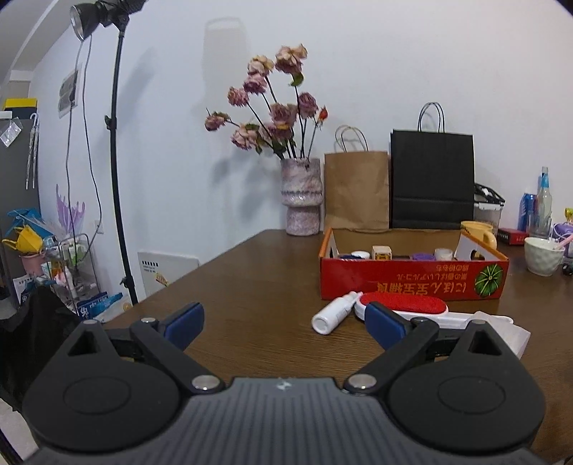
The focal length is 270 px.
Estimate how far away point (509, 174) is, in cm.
65.4
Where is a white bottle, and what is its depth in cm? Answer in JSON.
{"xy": [333, 312], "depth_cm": 32.8}
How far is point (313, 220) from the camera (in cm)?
83.7
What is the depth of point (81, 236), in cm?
142.6
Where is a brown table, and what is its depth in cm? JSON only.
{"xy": [251, 286], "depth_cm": 48.0}
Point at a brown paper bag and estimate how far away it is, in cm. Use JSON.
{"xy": [356, 190], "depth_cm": 79.2}
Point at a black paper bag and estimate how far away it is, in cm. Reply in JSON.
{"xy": [432, 179], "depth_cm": 66.7}
